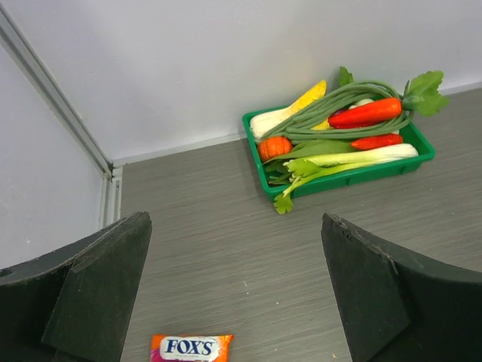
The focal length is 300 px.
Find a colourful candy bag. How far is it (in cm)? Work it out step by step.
Pixel: (169, 348)
Edges: (151, 348), (228, 348)
Apparent size = 228 - 151 = 77 px
Real size ≈ 12.6 cm
Depth = focal length * real size / apparent size = 300 * 12.6 / 77 = 49.1 cm
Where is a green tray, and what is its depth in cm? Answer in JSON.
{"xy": [412, 136], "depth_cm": 65.5}
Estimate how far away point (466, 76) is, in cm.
80.3
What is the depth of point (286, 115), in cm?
68.6
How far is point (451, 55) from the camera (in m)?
0.738
